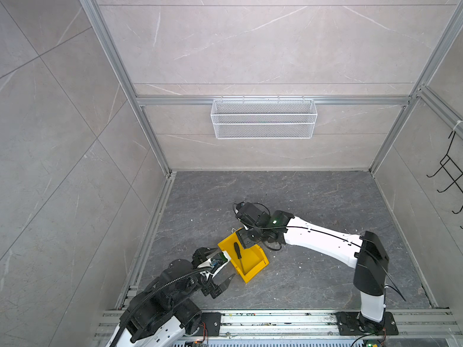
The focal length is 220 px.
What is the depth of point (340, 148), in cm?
116.9
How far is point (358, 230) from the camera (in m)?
0.995
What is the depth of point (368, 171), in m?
1.264
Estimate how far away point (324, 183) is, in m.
1.184
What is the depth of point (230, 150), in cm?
117.5
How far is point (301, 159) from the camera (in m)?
1.221
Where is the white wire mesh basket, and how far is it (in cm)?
(234, 117), 92.4 cm
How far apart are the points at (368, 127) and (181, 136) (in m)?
0.943
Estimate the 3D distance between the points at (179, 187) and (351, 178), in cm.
94.6
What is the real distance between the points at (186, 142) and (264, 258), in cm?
70.9
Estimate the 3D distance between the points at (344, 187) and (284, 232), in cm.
73.3
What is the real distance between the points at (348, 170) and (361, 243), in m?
0.872
